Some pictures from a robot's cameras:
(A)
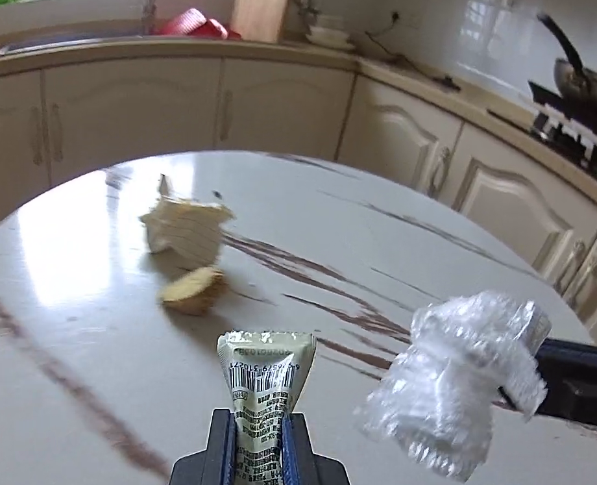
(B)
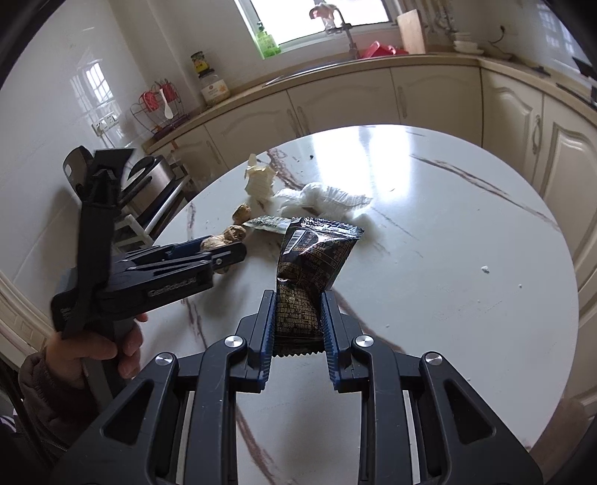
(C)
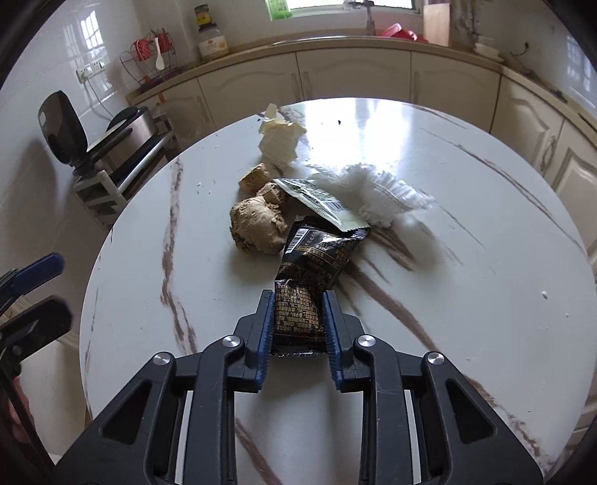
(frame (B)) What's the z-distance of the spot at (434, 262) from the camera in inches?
Roughly 6.8 inches from the viewpoint.
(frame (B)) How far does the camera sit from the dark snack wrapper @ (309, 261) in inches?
It's roughly 4.9 inches from the lens.
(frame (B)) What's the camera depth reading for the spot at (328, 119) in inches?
The spot at (328, 119) sits about 35.9 inches away.
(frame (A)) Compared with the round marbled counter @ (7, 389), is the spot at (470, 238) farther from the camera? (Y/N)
Y
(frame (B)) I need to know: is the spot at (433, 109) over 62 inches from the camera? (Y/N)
N
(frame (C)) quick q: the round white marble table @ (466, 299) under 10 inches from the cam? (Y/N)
Y
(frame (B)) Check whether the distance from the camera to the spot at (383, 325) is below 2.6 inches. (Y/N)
N
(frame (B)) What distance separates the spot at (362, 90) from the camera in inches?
It's about 30.9 inches away.
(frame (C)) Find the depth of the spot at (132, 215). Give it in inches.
I'd say 9.6 inches.
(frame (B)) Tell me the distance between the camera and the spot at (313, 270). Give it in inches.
Looks like 4.9 inches.
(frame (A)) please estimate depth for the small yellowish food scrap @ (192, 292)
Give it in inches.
Somewhere near 11.1 inches.
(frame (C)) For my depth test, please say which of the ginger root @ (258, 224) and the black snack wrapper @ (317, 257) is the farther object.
It's the ginger root.
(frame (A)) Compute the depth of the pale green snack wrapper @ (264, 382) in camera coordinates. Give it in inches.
It's 4.6 inches away.
